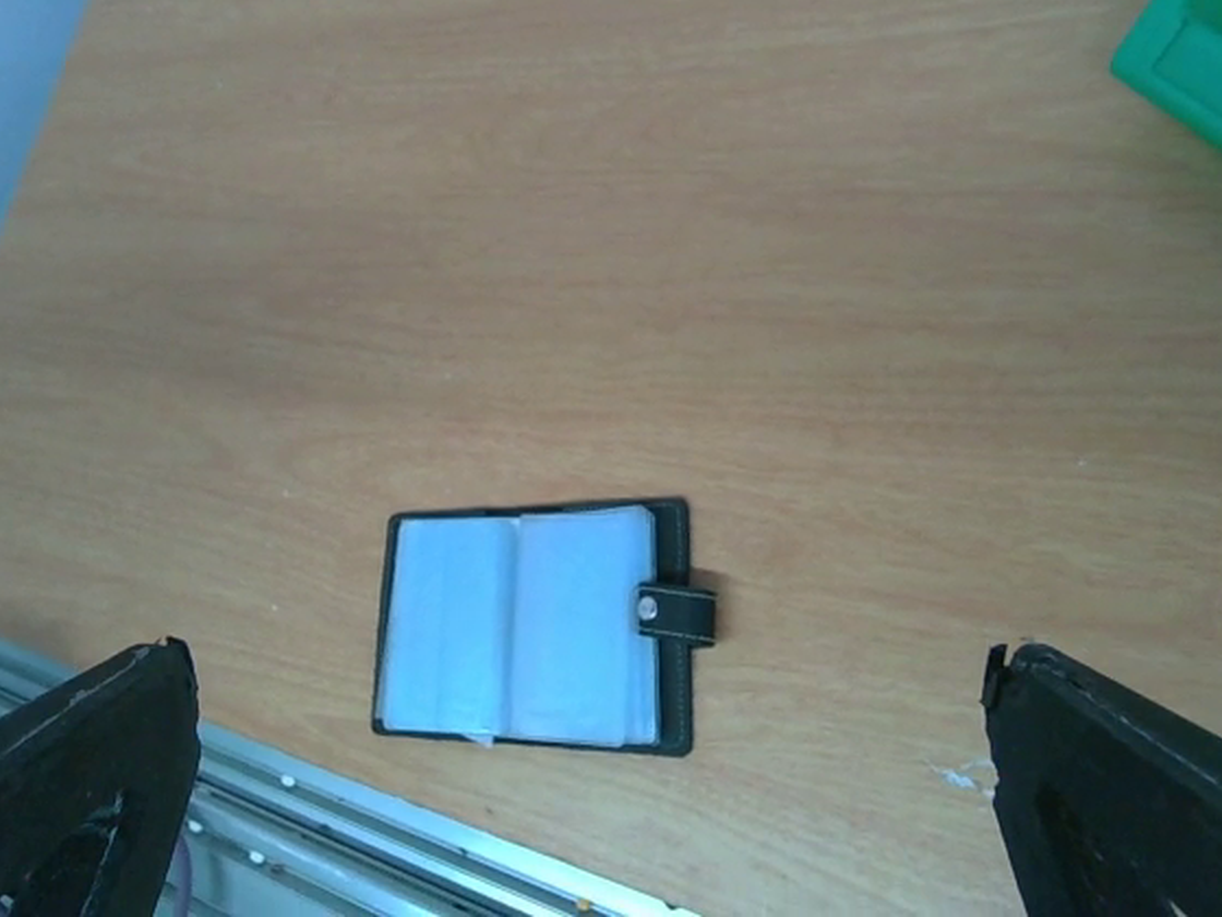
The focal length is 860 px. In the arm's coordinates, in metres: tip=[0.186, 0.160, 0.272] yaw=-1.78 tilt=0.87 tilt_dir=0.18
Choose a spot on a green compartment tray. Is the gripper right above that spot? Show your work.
Green compartment tray: pixel (1203, 53)
Going straight down, the gripper lands at: (880, 683)
Error right in the picture ≈ 0.136 m
Error up in the picture ≈ 0.208 m
Picture right, in the arm's axes = (cos(yaw), sin(yaw)) = (cos(-1.78), sin(-1.78)) = (-0.208, -0.978)
Picture up, in the arm's axes = (-sin(yaw), cos(yaw)) = (0.978, -0.208)
Move = error right * picture right + error up * picture up = 0.136 * (-0.208, -0.978) + 0.208 * (0.978, -0.208) = (0.175, -0.176) m
Goal = tip + move = (0.186, 0.160) + (0.175, -0.176) = (0.361, -0.016) m
Length of the move = sqrt(0.175^2 + (-0.176)^2) = 0.248 m
Lined up (within 0.02 m)? 0.248 >= 0.02, so no
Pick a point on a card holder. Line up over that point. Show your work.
Card holder: pixel (668, 612)
Going straight down, the gripper lands at: (880, 683)
Error right in the picture ≈ -0.077 m
Error up in the picture ≈ 0.028 m
Picture right, in the arm's axes = (cos(yaw), sin(yaw)) = (cos(-1.78), sin(-1.78)) = (-0.208, -0.978)
Picture up, in the arm's axes = (-sin(yaw), cos(yaw)) = (0.978, -0.208)
Move = error right * picture right + error up * picture up = -0.077 * (-0.208, -0.978) + 0.028 * (0.978, -0.208) = (0.043, 0.069) m
Goal = tip + move = (0.186, 0.160) + (0.043, 0.069) = (0.229, 0.229) m
Length of the move = sqrt(0.043^2 + 0.069^2) = 0.081 m
Lined up to begin with (within 0.02 m)? 0.081 >= 0.02, so no
